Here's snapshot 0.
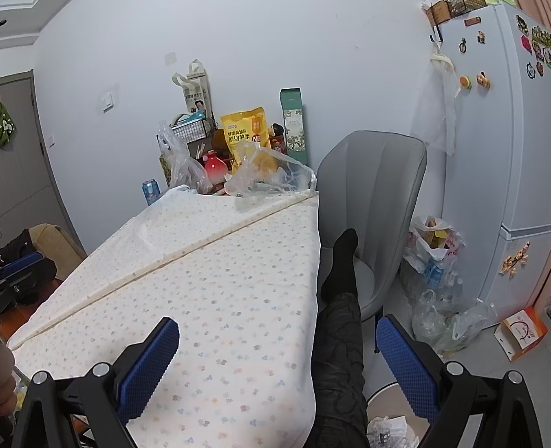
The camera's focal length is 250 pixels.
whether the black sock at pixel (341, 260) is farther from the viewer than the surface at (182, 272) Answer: Yep.
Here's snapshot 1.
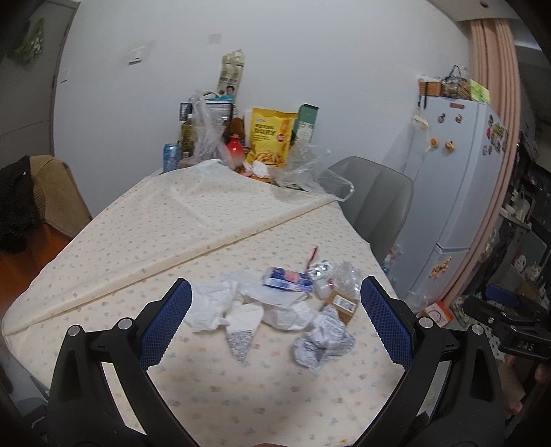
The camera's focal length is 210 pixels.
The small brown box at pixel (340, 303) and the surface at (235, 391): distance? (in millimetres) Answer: About 189mm.
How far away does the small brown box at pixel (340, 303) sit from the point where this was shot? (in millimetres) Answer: About 281mm.
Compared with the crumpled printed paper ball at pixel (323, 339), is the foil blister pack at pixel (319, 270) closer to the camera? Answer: Nope.
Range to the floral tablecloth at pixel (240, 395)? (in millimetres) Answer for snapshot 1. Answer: About 167mm.
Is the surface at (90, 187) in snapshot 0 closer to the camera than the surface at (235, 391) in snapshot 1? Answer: Nope.
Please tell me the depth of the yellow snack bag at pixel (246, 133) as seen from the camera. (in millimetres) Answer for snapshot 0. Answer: About 937mm.
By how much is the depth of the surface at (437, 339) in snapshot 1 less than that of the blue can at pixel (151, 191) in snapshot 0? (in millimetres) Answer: 841mm.
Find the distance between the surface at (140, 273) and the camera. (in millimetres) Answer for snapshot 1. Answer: About 272mm.
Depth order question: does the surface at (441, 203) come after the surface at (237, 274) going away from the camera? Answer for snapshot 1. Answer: Yep.
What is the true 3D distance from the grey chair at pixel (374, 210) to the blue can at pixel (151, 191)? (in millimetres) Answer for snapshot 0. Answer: About 827mm.
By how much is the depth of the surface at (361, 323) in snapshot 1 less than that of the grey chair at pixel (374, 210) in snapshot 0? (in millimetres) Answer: 524mm.
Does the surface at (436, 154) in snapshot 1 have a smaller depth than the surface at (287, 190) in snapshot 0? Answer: Nope.
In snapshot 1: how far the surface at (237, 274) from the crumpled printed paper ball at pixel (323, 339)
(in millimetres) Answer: About 155mm.
